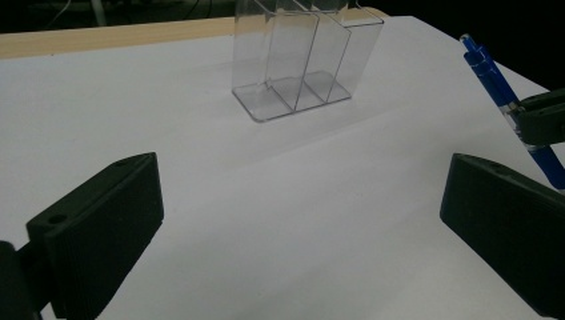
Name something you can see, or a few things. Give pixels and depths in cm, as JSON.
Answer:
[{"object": "pen", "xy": [496, 80], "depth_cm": 18.9}, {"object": "organizer", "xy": [299, 60], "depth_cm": 24.4}]

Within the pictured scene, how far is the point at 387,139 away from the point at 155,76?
0.246 m

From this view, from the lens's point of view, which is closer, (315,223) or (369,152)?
(315,223)

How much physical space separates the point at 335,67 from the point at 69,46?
1.048 ft

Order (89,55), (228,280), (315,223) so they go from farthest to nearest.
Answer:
1. (89,55)
2. (315,223)
3. (228,280)

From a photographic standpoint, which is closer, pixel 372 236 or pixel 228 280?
pixel 228 280

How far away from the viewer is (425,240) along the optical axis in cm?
21.7

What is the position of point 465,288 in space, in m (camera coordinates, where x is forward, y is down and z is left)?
(0.196, 0.088, -0.125)

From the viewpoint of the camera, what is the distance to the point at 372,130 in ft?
0.974

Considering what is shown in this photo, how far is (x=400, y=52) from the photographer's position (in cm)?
43.7

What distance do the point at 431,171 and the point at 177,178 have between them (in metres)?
0.224

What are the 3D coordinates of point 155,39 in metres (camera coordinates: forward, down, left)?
(0.387, -0.163, 0.172)

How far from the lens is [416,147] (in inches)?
11.42

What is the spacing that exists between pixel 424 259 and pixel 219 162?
0.560 feet

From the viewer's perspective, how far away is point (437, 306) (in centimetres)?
18.5

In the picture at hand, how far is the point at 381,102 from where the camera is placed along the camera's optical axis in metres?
0.336

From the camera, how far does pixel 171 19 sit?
172.9cm

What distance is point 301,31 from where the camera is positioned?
22.3 centimetres
